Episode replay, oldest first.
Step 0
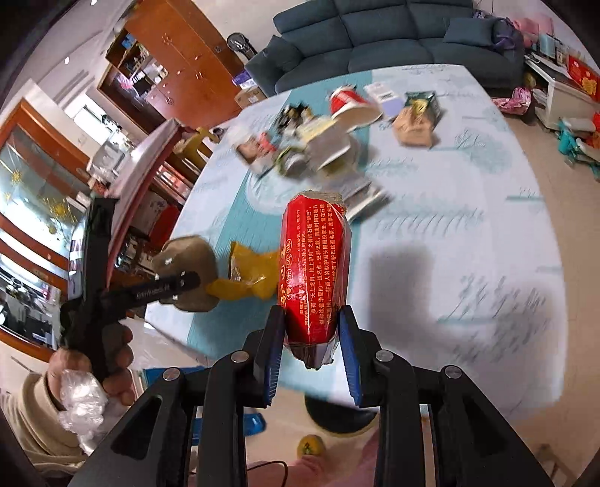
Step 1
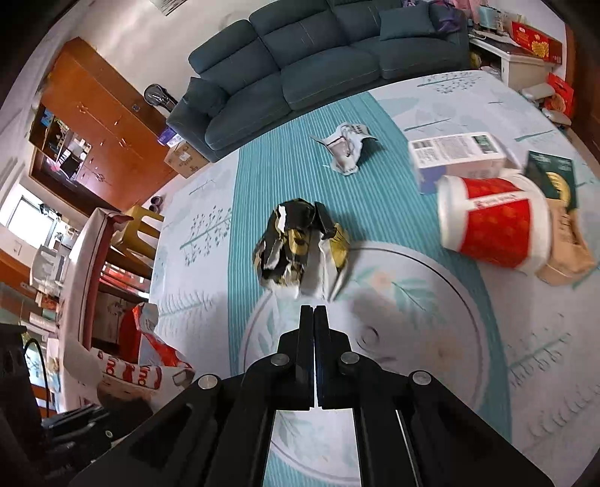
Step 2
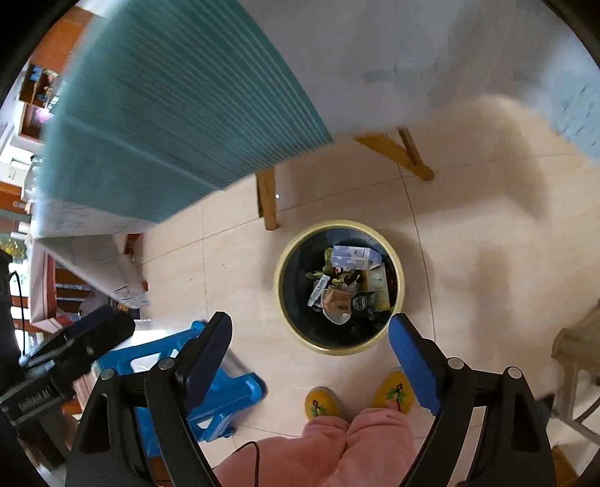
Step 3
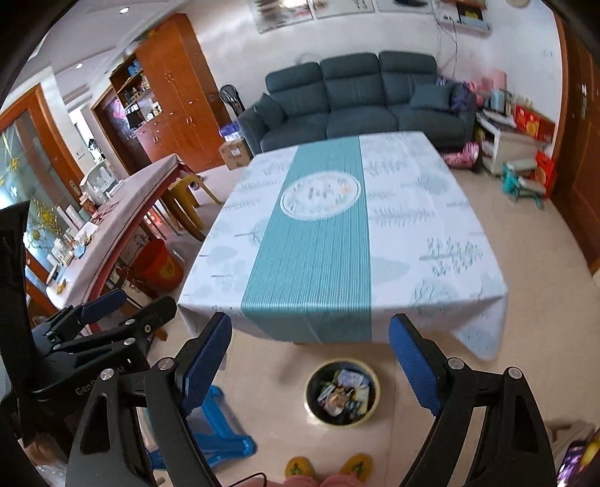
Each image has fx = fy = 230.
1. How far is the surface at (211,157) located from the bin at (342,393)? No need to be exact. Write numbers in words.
three thousand twenty-eight millimetres
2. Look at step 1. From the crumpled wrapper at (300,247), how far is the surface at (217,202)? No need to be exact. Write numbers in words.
one hundred sixty-two millimetres
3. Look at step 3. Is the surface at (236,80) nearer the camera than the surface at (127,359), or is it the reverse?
the surface at (127,359)
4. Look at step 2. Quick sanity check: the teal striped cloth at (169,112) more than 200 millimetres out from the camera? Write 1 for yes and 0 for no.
0
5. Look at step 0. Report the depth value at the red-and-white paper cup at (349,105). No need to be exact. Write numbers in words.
two hundred eighty-one millimetres
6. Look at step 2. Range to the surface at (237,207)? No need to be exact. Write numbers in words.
eight hundred forty-seven millimetres
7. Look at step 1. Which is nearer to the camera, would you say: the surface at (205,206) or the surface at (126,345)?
the surface at (205,206)
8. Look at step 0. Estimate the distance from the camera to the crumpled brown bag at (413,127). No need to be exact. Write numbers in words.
two hundred thirty millimetres
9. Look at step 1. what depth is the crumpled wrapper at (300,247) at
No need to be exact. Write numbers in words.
one hundred thirty-six millimetres
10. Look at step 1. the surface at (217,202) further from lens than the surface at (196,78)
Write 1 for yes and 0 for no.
0
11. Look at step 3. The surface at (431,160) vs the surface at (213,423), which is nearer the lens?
the surface at (431,160)
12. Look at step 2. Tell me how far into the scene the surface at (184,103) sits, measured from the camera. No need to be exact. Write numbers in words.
ninety millimetres
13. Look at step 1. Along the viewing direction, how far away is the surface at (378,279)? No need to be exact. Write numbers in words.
one hundred forty millimetres
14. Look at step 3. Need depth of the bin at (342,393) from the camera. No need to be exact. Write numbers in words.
six hundred ninety-nine millimetres
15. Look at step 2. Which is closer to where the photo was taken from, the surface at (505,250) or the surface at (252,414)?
the surface at (505,250)
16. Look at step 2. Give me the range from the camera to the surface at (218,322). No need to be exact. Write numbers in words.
one hundred seven millimetres
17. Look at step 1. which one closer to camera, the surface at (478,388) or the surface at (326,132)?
the surface at (478,388)
